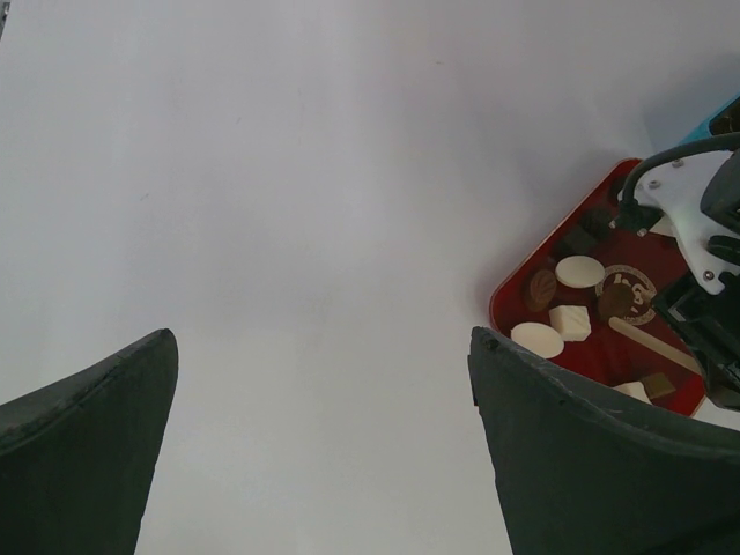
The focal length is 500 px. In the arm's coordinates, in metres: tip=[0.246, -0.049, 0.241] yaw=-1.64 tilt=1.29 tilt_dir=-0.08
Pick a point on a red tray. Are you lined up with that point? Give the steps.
Red tray: pixel (643, 260)
Going straight down, the gripper lands at: (307, 433)
Offset right in the image ≈ 0.295 m
Offset up in the image ≈ 0.147 m
Image right, in the arm's axes = (cos(yaw), sin(yaw)) = (cos(-1.64), sin(-1.64)) = (-0.069, -0.998)
Image up, in the arm's axes = (-sin(yaw), cos(yaw)) = (0.998, -0.069)
Move = offset right × image right + offset up × image up = 0.295 × (-0.069, -0.998) + 0.147 × (0.998, -0.069) = (0.126, -0.305) m
Goal = tip + move = (0.246, -0.049) + (0.126, -0.305) = (0.372, -0.354) m
Length of the move = √(0.126² + (-0.305)²) = 0.330 m
Lined up (within 0.02 m)? 0.330 ≥ 0.02, so no
